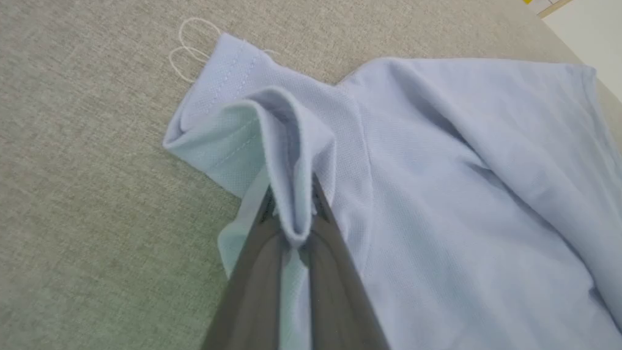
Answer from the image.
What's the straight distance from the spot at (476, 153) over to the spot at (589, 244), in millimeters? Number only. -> 115
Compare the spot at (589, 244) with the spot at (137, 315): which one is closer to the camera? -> spot at (137, 315)
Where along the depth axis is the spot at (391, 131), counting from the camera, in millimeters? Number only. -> 169
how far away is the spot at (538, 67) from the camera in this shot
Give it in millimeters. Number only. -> 266
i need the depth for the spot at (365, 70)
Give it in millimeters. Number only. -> 167
